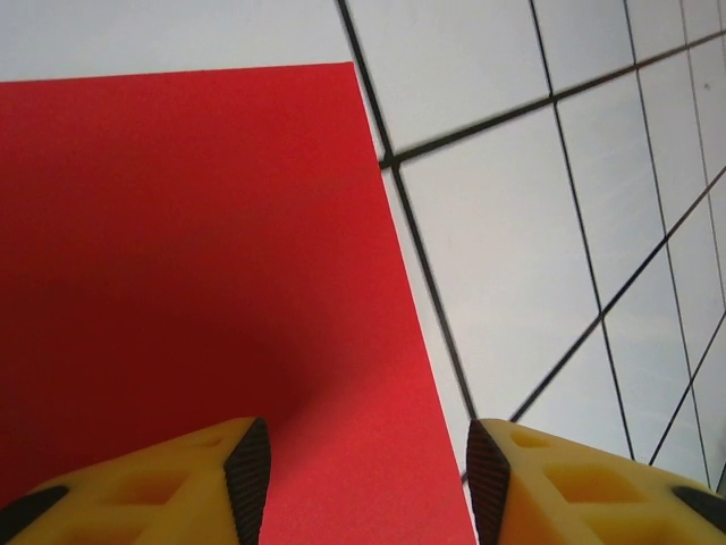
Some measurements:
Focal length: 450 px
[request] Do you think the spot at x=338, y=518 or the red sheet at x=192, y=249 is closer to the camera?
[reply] Closer: the red sheet at x=192, y=249
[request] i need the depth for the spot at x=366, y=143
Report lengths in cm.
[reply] About 11.8 centimetres from the camera.
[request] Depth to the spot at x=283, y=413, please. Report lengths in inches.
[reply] 4.0 inches or so.
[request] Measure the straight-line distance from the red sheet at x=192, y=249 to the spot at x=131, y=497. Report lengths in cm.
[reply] Somewhere around 4.5 centimetres.
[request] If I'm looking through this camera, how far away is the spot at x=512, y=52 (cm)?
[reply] I'd estimate 16.4 centimetres.
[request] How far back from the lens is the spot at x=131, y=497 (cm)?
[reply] I'd estimate 6.8 centimetres.
